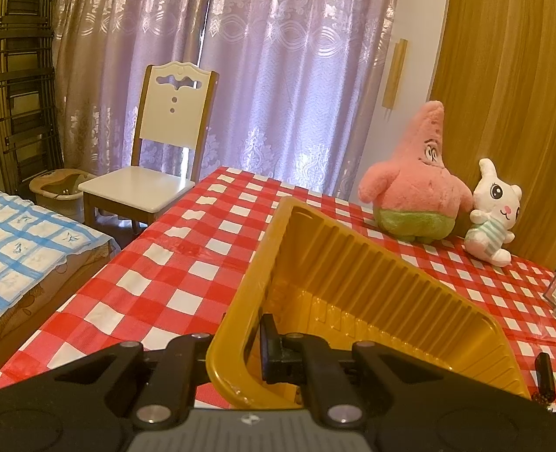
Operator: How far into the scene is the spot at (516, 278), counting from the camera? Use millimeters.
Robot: 517 millimeters
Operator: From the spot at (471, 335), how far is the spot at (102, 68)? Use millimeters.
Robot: 1871 millimeters
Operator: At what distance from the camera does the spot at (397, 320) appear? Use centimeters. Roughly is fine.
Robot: 29 centimeters
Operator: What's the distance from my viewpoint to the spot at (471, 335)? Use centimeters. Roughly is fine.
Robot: 29 centimeters
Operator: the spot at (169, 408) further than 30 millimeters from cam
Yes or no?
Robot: yes
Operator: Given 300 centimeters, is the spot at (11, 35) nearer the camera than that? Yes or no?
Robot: yes
